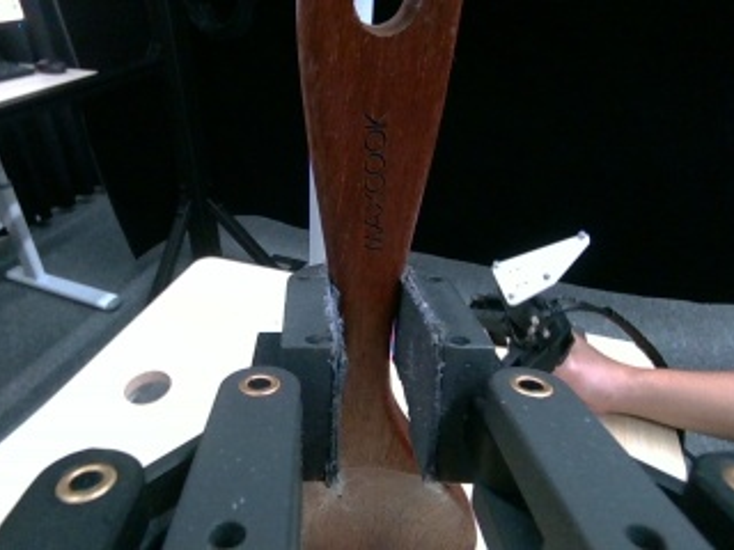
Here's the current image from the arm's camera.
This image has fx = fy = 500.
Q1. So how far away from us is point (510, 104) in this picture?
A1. around 130 centimetres

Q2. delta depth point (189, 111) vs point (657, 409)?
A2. around 84 centimetres

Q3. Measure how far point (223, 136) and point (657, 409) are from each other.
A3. around 135 centimetres

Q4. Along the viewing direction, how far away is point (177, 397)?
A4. around 50 centimetres

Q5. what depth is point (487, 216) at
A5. around 148 centimetres

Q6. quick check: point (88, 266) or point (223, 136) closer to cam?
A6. point (223, 136)

